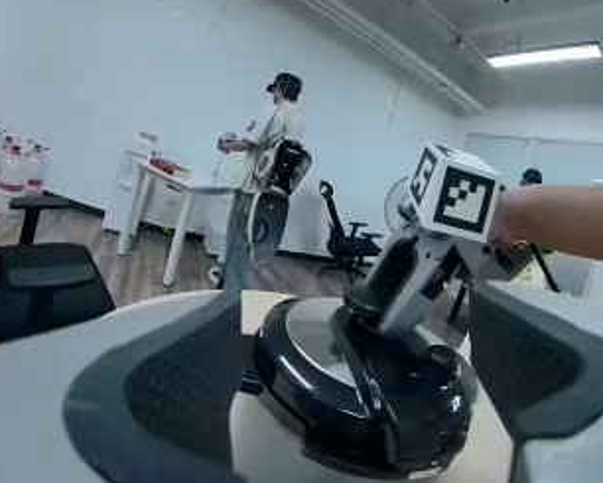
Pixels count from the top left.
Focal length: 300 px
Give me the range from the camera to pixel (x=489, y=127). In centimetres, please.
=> 361.4cm
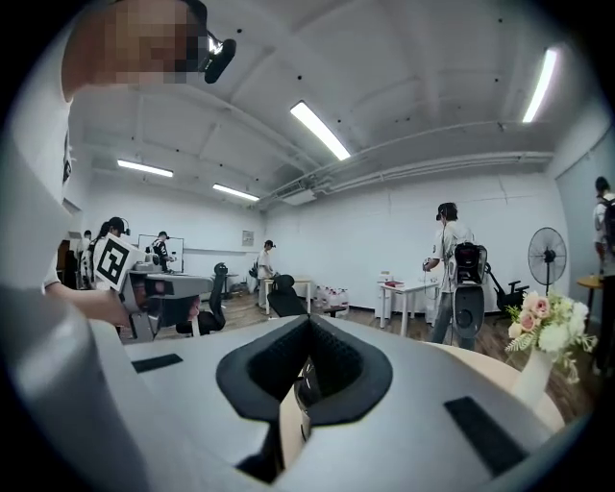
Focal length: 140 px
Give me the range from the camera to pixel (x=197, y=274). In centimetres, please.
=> 359.8cm
